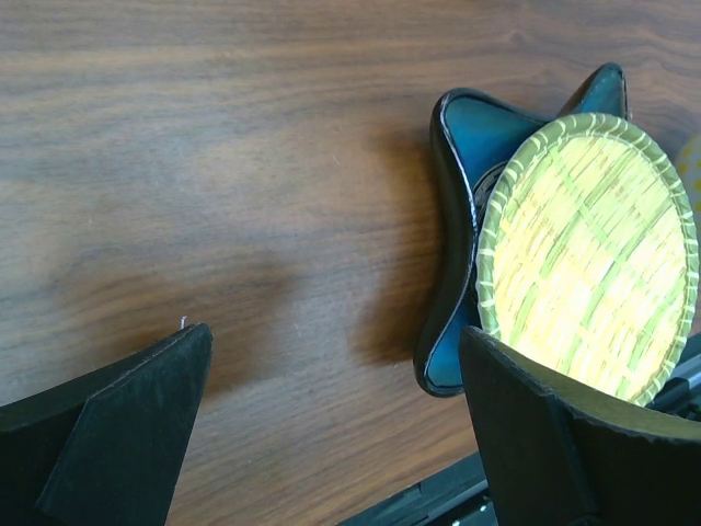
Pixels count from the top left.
Input: Depth to pixel <22, 47>, please.
a: 636 mm b: 148 mm c: 307 mm d: 72 mm
Output: b
Input: Depth to pixel <352, 393>, please.
a: 683 mm b: 390 mm c: 1195 mm d: 223 mm
Output: d
Input: Depth to pixel <222, 173>, please.
a: 122 mm b: 184 mm
Output: b
Input: Depth to pixel <75, 338>, please.
a: 162 mm b: 82 mm c: 319 mm d: 42 mm
Output: a
Input: Depth to pixel <193, 164>, please.
a: 255 mm b: 178 mm
Output: b
Input: Depth to pixel <366, 246>, please.
a: 114 mm b: 59 mm c: 221 mm
Output: c
